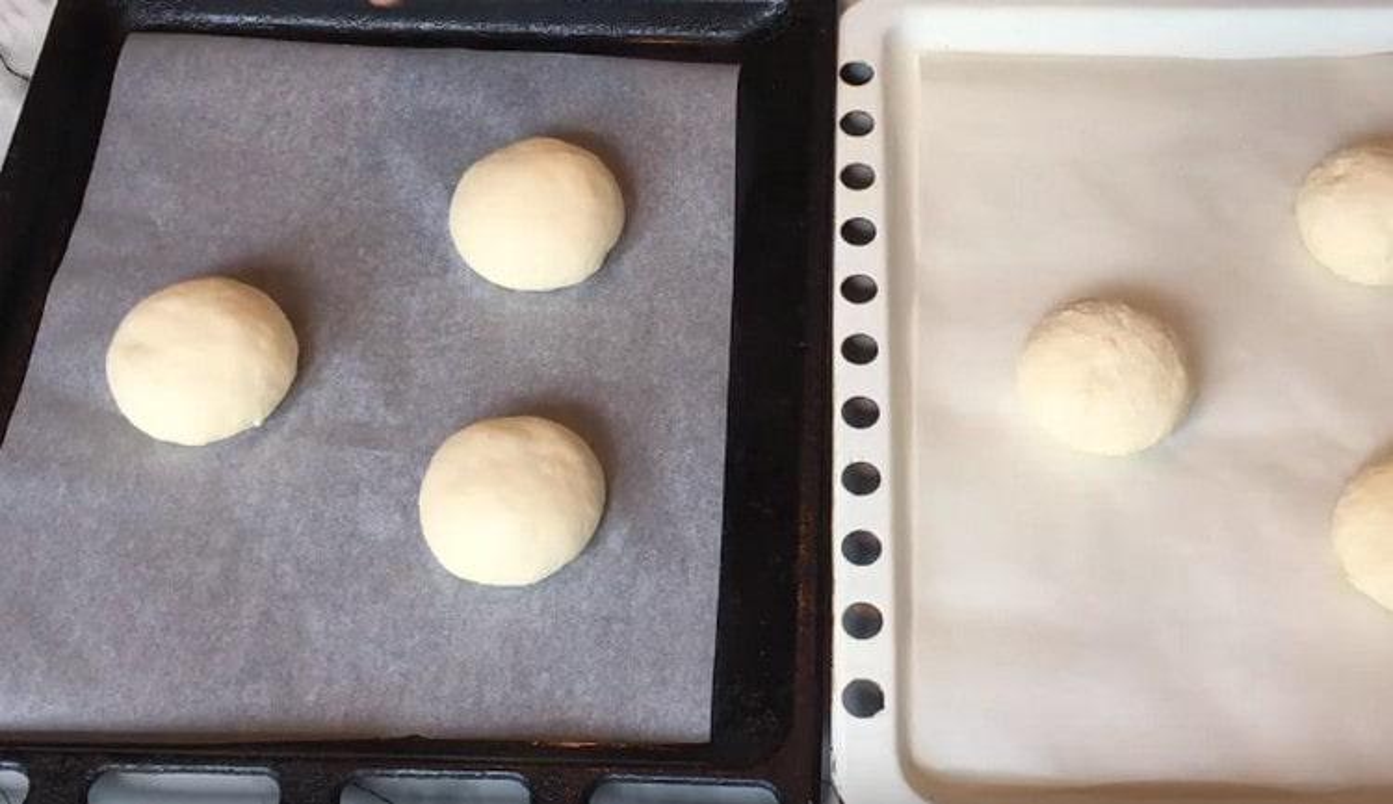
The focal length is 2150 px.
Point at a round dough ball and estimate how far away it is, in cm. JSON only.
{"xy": [201, 361], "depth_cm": 98.6}
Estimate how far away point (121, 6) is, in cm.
111.9
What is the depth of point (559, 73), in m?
1.099
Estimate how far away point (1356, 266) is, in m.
1.022
